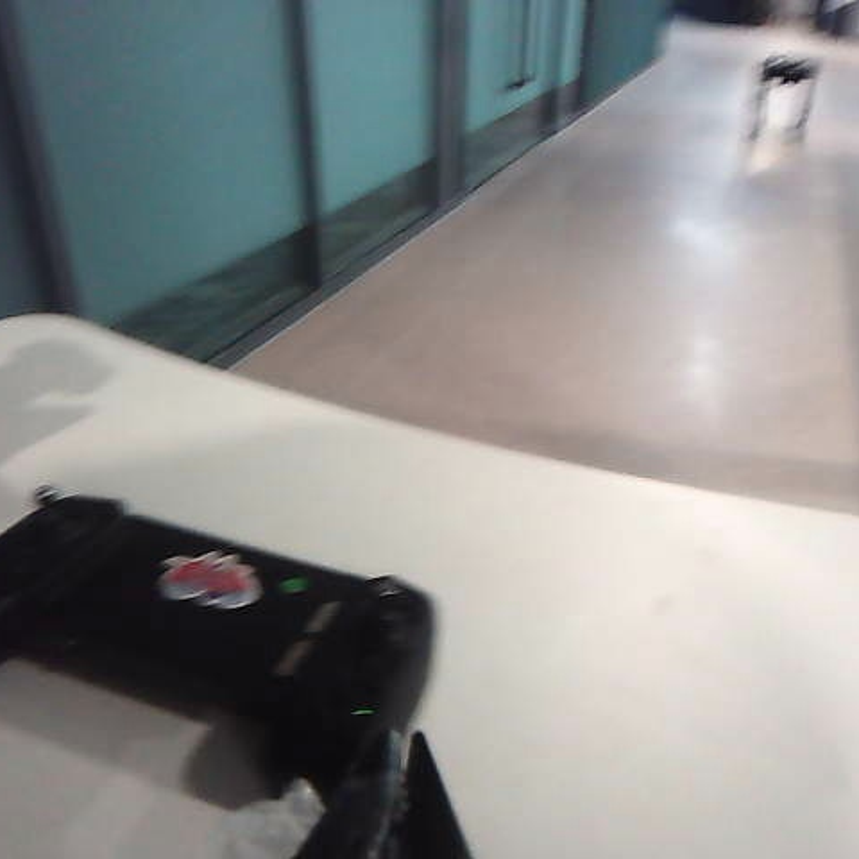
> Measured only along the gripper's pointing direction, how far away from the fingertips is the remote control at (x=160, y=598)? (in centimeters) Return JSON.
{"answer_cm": 21}
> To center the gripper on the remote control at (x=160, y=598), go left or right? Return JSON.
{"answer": "left"}
